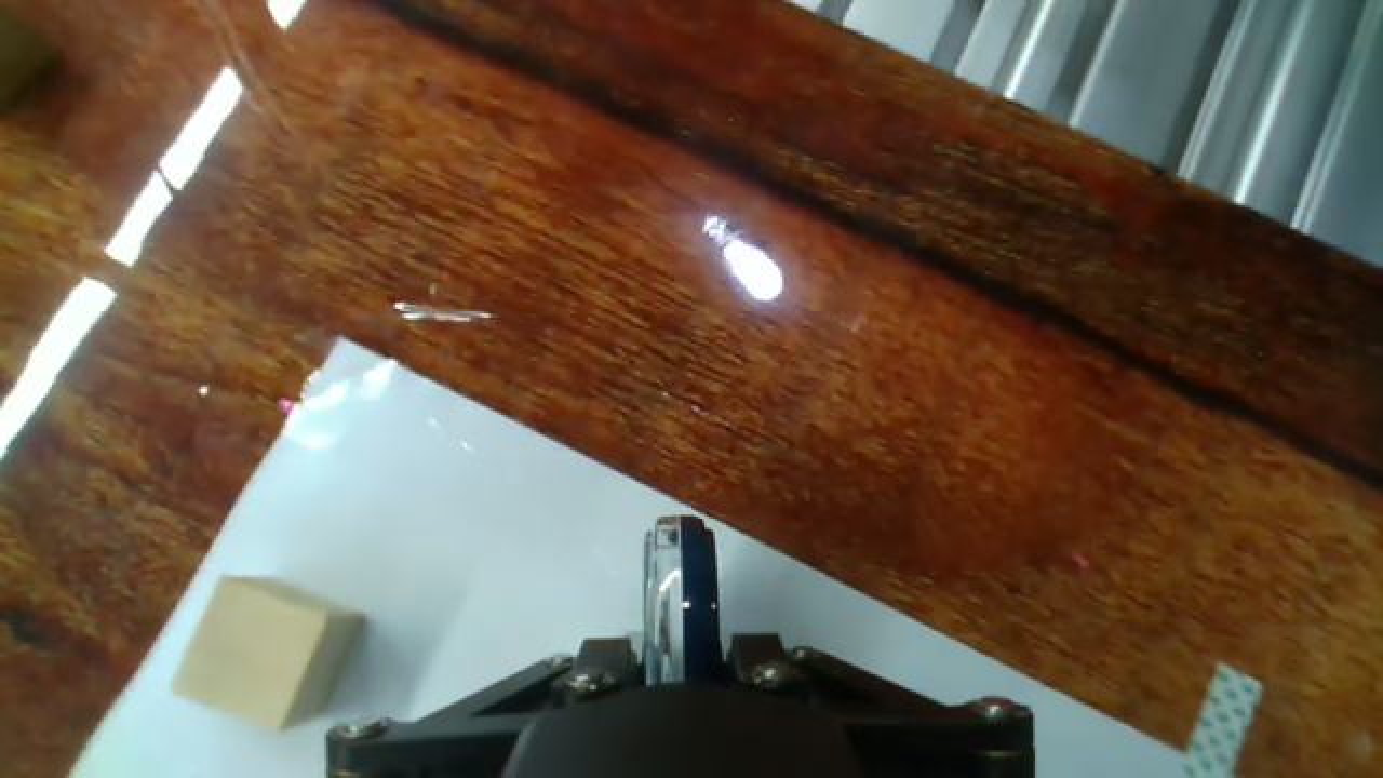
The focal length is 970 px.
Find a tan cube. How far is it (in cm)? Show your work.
Position in the image: (275, 636)
Edge pixels: (199, 625), (335, 681)
Apparent size = sqrt((335 - 199)**2 + (681 - 625)**2) = 147 px
Real size ~ 3.8 cm
Depth = focal length * real size / apparent size = 970 * 3.8 / 147 = 25.1 cm
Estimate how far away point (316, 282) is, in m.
0.29
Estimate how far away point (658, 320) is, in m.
0.29
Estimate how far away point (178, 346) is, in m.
0.29
